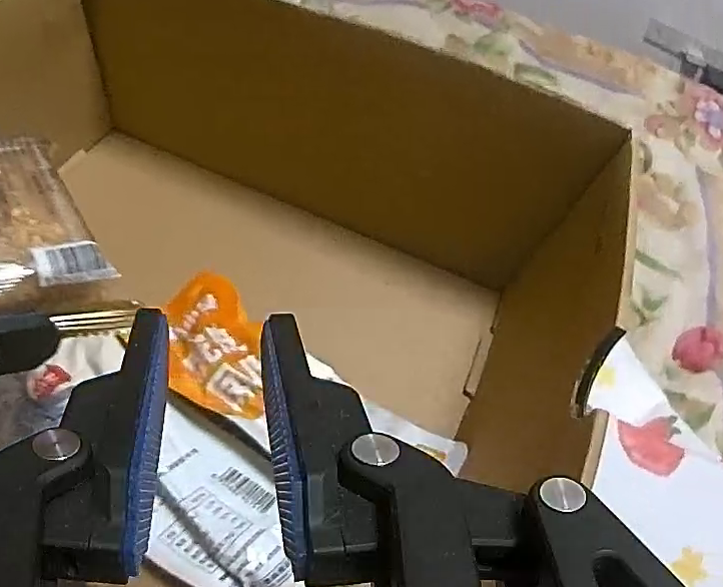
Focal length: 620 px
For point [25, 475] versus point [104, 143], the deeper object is point [104, 143].
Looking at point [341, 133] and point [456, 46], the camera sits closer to point [341, 133].
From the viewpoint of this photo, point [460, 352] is 12.3 inches away.
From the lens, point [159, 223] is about 12.9 inches away.
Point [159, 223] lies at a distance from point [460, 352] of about 7.0 inches.
